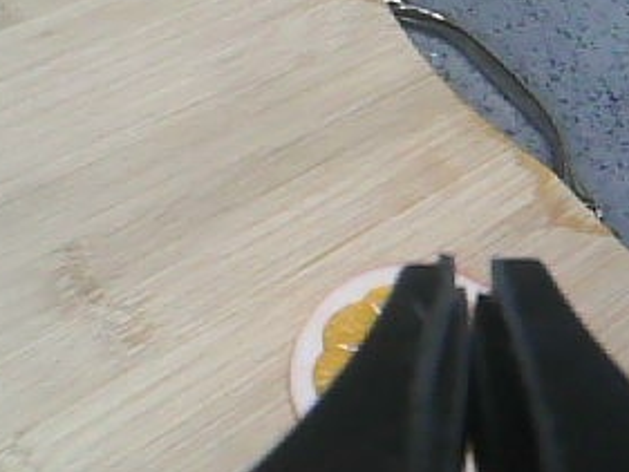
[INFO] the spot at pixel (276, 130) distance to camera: 30.4 centimeters
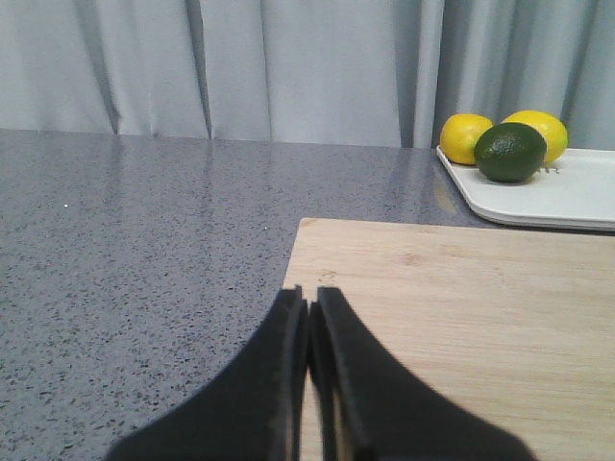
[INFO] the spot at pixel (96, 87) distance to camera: 66.7 centimeters
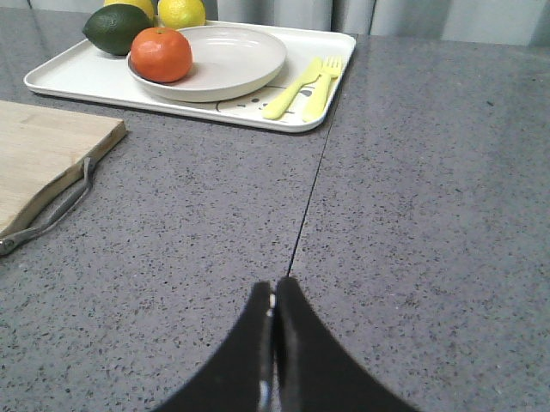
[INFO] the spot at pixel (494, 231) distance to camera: 33.7 centimeters
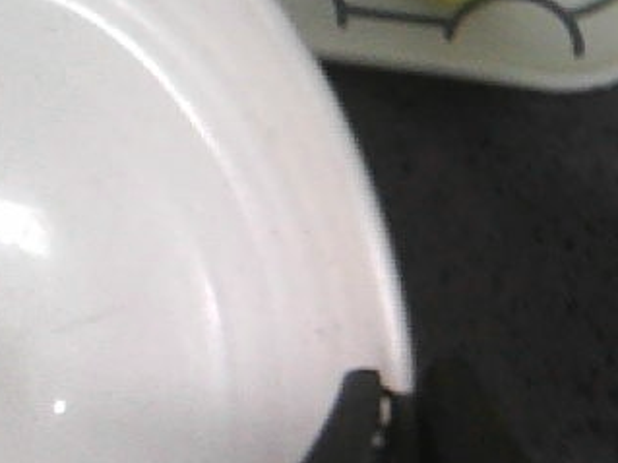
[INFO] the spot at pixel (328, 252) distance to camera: 12.6 centimeters
